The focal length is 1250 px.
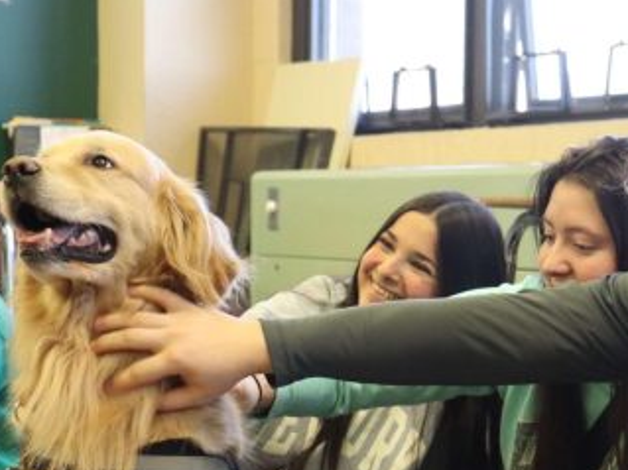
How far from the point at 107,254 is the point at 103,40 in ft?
15.3

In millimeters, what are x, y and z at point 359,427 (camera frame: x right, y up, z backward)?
(78, -332, -2132)

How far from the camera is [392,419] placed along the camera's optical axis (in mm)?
2108

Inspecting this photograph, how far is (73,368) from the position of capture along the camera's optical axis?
67.3 inches

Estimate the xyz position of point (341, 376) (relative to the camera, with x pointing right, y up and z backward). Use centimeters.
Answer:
(3, -17, -152)

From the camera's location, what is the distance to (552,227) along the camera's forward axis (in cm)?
184

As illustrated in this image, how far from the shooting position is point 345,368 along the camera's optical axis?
150 centimetres

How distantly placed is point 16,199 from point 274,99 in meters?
4.28

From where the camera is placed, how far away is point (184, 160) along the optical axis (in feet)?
19.4

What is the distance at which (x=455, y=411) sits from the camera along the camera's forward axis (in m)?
2.05

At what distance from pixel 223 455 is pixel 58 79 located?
15.5 feet

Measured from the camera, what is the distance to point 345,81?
5531 mm

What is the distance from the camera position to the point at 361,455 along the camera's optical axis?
82.5 inches

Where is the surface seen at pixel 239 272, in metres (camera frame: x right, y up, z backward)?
(-0.11, -0.05, -1.77)

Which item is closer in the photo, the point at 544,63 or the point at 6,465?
the point at 6,465

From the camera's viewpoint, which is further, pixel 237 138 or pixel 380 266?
pixel 237 138

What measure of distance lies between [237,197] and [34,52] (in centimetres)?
135

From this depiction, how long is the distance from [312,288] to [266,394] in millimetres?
634

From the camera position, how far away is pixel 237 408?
1.74m

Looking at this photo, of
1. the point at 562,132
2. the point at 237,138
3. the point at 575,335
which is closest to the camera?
the point at 575,335

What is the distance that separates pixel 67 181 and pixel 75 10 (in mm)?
4669

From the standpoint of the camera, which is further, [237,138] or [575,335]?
[237,138]

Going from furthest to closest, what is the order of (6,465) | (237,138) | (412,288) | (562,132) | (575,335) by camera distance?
(237,138) > (562,132) > (6,465) > (412,288) > (575,335)
